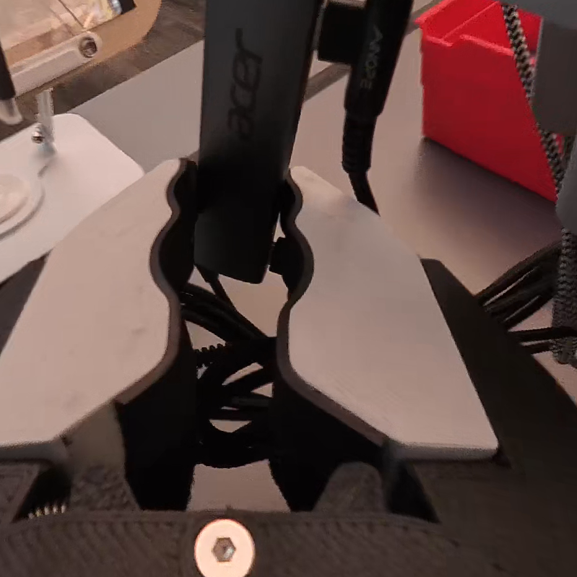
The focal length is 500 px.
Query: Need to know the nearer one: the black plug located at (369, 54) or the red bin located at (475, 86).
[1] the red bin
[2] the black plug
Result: [2] the black plug
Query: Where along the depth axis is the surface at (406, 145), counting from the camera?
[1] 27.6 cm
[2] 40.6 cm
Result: [2] 40.6 cm
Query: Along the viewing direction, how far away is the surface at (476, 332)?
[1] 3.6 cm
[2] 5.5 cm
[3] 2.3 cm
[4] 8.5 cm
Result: [4] 8.5 cm
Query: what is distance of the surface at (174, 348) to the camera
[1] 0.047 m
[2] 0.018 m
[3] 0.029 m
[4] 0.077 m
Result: [4] 0.077 m
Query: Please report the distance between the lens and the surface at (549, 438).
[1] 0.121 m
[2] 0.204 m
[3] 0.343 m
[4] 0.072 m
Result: [4] 0.072 m
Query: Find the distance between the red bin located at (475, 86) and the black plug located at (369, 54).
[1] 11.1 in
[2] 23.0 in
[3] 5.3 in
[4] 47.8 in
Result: [1] 11.1 in
